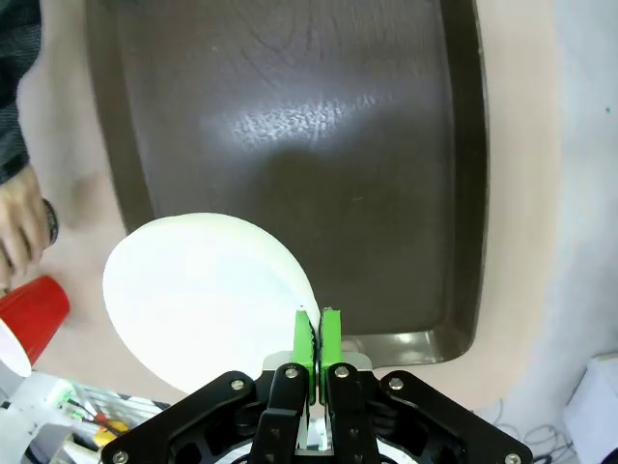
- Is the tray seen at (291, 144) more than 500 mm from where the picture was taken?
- no
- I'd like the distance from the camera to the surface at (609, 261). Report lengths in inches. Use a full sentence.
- Relative to the camera, the surface at (609, 261) sits at a depth of 44.7 in.
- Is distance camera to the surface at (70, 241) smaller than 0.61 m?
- yes
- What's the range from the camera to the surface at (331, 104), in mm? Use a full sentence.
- Looking through the camera, the surface at (331, 104) is about 234 mm away.
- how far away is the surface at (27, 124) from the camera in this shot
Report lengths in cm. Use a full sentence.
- The surface at (27, 124) is at a depth of 27.3 cm.
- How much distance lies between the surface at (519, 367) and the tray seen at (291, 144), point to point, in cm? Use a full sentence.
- From the surface at (519, 367) to the tray seen at (291, 144) it is 31.9 cm.
